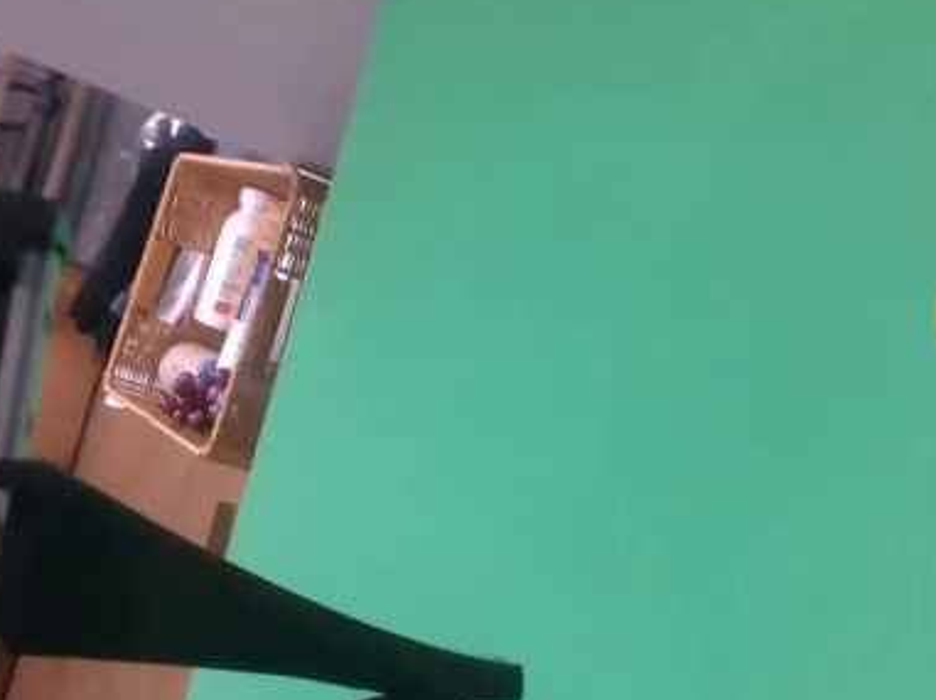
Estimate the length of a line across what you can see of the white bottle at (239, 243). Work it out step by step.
True size ≈ 11.1 cm
Opposite edges: (211, 327), (257, 190)
Apparent size = sqrt((257 - 211)^2 + (327 - 190)^2) = 145 px
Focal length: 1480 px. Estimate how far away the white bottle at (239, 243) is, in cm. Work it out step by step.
Depth = focal length * true size / apparent size = 1480 * 11.1 / 145 = 113.3 cm
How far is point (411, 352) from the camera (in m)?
0.68
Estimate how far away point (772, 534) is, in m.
0.46
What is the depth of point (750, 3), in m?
0.56
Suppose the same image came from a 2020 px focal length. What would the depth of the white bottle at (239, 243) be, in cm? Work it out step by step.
Depth = focal length * true size / apparent size = 2020 * 11.1 / 145 = 154.6 cm
